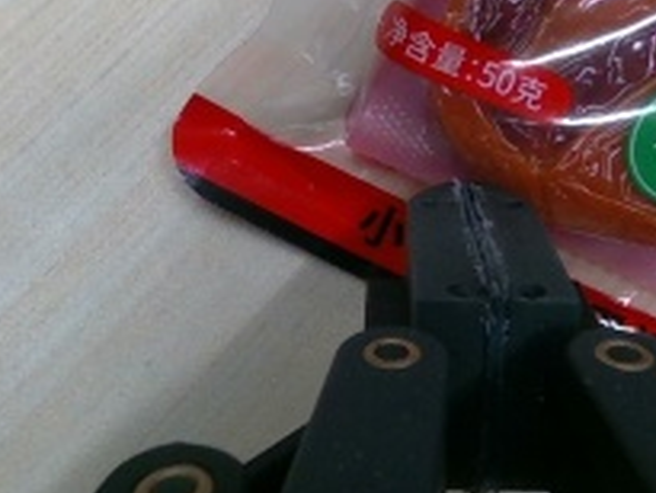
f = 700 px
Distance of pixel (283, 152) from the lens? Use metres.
Around 0.11m
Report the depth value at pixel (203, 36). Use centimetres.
Around 12cm
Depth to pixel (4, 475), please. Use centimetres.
Around 11cm
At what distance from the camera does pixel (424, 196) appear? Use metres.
Around 0.09m
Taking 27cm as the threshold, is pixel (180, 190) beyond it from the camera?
No
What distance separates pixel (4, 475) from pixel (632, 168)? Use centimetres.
Around 10cm
